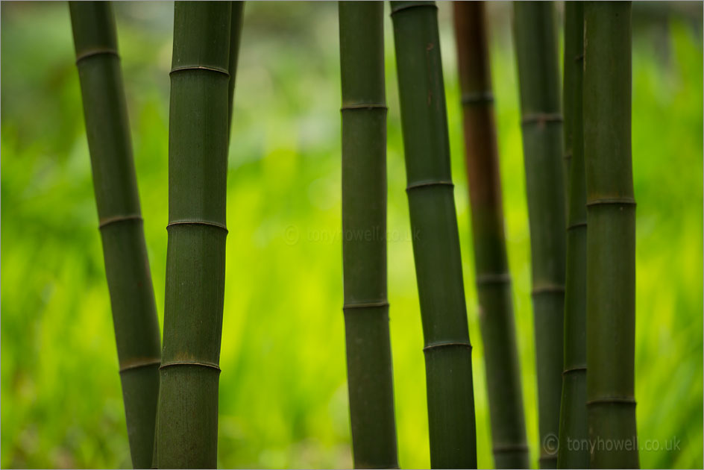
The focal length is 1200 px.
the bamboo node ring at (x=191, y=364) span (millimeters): 51
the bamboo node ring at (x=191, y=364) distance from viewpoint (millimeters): 1071
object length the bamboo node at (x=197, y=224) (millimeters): 53
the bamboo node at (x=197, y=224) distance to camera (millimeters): 1090
